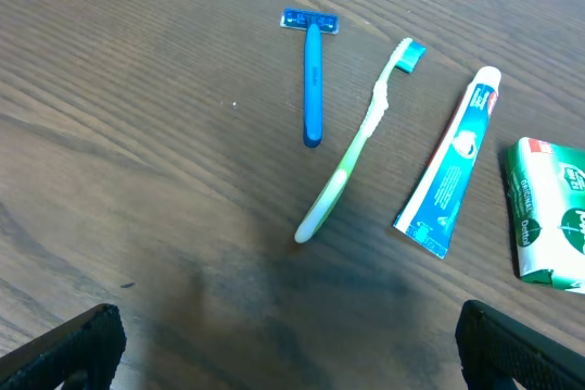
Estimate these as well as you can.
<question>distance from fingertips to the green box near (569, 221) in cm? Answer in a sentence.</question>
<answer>Measured from the fingertips, the green box is 18.0 centimeters away.</answer>
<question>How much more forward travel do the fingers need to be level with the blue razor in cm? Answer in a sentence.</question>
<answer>Measured along the approach axis, the fingertips are short of the blue razor by 21.6 centimeters.</answer>
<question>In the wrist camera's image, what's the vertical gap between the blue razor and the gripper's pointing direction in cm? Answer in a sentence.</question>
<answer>On the wrist cam picture, the blue razor is away from where the fingers aim, vertically, by 7.4 centimeters up.</answer>
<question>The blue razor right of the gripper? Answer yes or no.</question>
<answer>yes</answer>
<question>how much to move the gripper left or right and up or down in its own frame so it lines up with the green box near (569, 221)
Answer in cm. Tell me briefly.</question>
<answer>It's 15.4 centimeters right and 2.1 centimeters down.</answer>
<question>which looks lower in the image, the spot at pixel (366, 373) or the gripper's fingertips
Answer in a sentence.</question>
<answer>In the image, the spot at pixel (366, 373) appears lower than the gripper's fingertips.</answer>
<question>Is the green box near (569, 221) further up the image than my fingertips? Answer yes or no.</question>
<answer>Yes.</answer>
